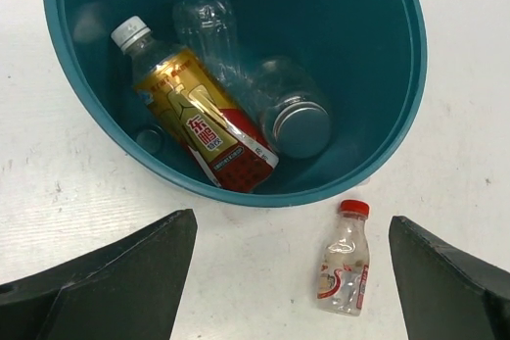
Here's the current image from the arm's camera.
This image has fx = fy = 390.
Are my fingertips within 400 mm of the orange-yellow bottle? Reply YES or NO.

YES.

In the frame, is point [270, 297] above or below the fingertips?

Below.

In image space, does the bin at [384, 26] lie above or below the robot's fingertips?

Above.

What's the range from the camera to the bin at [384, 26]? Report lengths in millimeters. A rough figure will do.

307 mm.

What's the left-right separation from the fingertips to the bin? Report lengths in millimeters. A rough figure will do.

66 mm right.

